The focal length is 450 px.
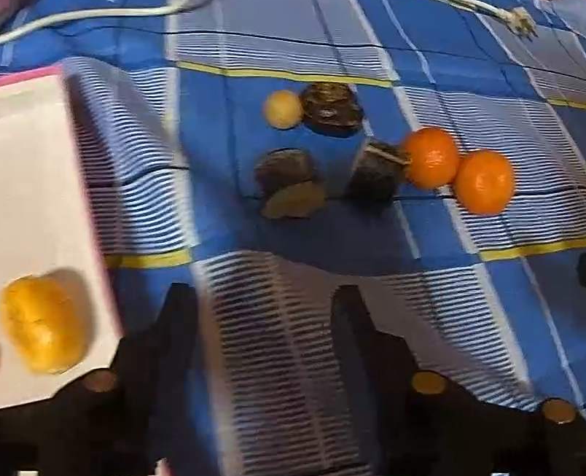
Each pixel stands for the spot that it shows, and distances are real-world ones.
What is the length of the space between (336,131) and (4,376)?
23.5 centimetres

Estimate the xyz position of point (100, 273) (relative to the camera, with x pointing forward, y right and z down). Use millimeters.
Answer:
(171, -78, 16)

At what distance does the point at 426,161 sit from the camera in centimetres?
25.6

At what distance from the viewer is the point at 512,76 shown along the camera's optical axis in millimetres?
384

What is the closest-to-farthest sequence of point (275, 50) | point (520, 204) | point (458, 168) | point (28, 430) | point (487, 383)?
point (28, 430) → point (487, 383) → point (458, 168) → point (520, 204) → point (275, 50)

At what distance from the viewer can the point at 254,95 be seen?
292 millimetres

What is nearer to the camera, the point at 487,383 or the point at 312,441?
the point at 312,441

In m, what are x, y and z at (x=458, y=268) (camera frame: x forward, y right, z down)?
(0.251, 0.097, 0.020)

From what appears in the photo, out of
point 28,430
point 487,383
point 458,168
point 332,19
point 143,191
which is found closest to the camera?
point 28,430

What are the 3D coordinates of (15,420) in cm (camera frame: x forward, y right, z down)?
(6.9, -5.2, 3.7)

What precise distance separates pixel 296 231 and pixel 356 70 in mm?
168

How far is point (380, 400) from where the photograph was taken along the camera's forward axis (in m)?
0.081

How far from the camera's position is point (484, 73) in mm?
375

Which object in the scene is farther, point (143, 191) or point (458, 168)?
point (458, 168)

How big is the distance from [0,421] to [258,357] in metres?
0.135

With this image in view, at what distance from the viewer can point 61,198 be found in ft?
0.706

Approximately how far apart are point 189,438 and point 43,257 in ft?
0.364

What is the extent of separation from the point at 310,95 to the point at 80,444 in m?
0.251

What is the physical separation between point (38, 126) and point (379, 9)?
0.330 m

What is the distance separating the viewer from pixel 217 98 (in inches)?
11.06

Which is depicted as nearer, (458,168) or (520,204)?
(458,168)

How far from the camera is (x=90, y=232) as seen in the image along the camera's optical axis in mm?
179

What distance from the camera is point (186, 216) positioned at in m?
0.208
